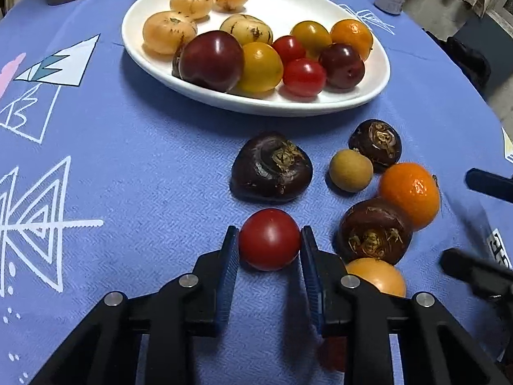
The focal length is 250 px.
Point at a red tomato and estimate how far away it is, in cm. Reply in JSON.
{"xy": [270, 237], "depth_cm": 11.0}
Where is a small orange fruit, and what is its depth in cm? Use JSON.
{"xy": [407, 185], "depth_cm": 13.0}
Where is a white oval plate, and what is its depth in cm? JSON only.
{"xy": [281, 5], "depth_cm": 27.7}
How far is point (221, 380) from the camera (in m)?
0.090
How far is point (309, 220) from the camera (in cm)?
14.8
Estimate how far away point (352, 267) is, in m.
0.113
